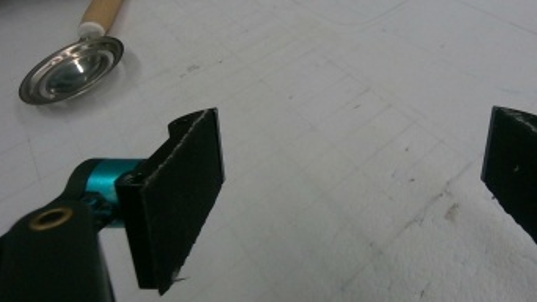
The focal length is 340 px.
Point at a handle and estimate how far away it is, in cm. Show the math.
Location: (101, 13)
Opposite edges: (91, 3), (115, 16)
Apparent span = √((115 - 91)² + (16 - 3)²) = 27 px
True span ≈ 2.3 cm
Depth = focal length × true span / apparent span = 340 × 2.3 / 27 = 29.0 cm
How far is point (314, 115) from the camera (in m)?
0.214
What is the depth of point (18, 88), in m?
0.254
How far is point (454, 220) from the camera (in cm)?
16.3
